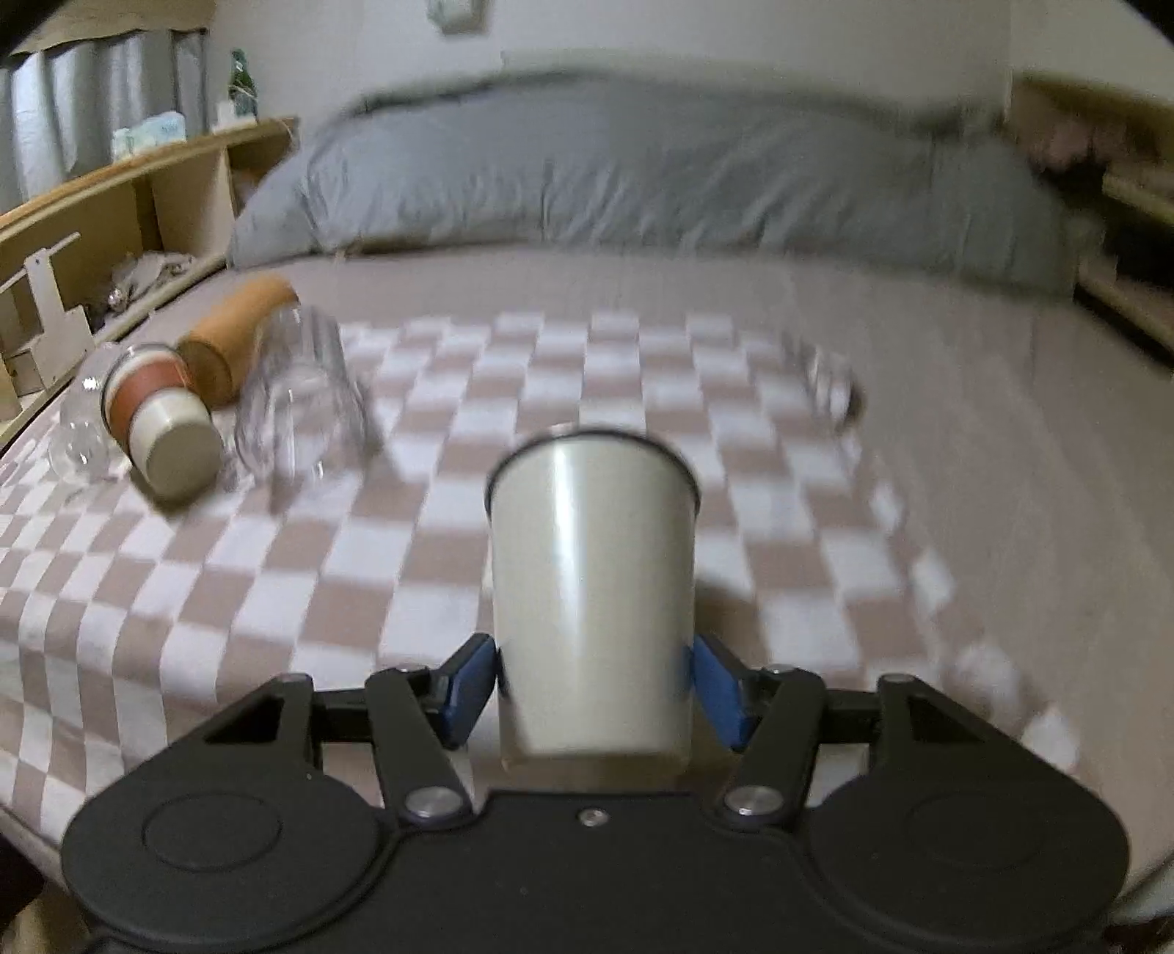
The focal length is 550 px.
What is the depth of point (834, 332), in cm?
64.5
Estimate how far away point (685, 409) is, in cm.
34.0
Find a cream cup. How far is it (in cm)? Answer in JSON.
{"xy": [591, 588], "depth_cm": 12.5}
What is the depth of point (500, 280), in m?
0.766
